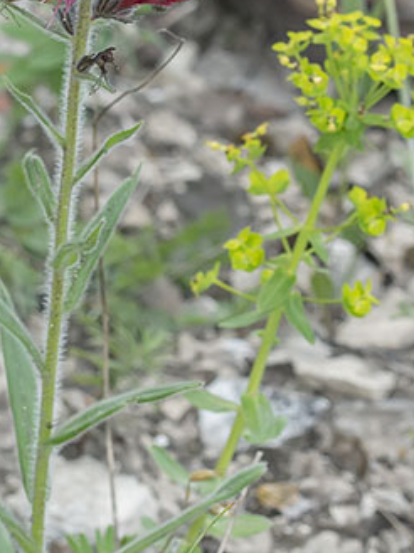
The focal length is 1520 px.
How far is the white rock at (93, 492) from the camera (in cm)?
334.0
